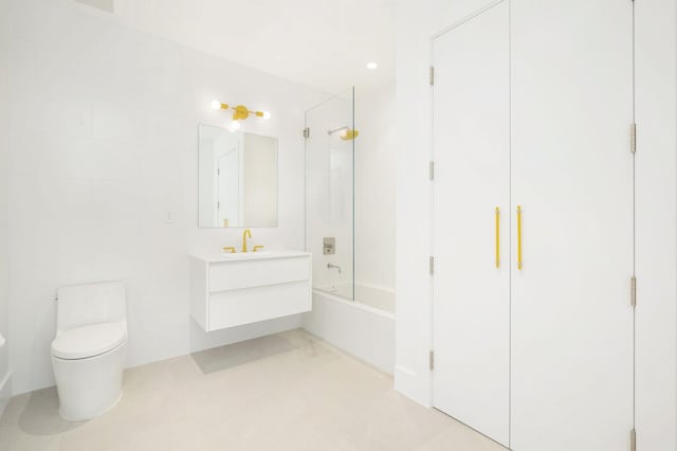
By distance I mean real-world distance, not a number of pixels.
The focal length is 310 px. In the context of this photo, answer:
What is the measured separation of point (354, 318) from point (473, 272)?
119cm

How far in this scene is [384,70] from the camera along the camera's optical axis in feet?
9.74

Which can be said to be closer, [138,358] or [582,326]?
[582,326]

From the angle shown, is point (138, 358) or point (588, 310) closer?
point (588, 310)

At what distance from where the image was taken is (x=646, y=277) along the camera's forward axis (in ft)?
3.71

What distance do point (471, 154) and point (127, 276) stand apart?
2554mm

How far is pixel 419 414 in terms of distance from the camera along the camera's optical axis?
1.80 meters

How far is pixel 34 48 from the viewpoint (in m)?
2.05

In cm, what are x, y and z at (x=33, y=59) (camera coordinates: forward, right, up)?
(205, -202, 109)

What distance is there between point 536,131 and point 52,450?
2.76 metres

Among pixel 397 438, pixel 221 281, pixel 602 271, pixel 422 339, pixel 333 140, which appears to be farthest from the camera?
pixel 333 140

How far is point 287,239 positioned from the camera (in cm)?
322

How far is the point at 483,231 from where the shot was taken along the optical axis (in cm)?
162

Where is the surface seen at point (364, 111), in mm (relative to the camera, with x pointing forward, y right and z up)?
(3572, 299, 1311)

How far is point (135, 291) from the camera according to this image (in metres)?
2.41

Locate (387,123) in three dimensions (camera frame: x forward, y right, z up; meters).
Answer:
(3.27, 0.52, 1.08)

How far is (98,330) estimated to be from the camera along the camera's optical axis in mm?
1984

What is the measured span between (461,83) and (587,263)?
1.09m

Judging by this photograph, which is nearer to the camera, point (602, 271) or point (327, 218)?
point (602, 271)

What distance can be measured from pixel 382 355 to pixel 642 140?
1920 millimetres

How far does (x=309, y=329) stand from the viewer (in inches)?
125

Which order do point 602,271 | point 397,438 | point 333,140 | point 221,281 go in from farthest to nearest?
point 333,140
point 221,281
point 397,438
point 602,271

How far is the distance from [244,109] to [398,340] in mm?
2357
